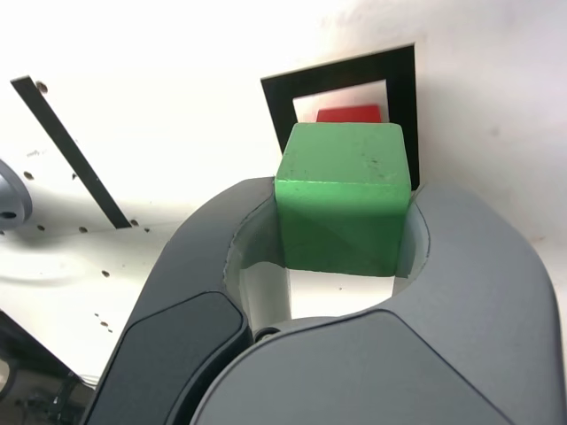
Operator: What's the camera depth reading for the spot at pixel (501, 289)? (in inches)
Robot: about 2.5 in
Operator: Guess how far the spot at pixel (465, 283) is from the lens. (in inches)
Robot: about 2.6 in
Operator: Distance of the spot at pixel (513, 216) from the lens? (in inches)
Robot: about 10.4 in
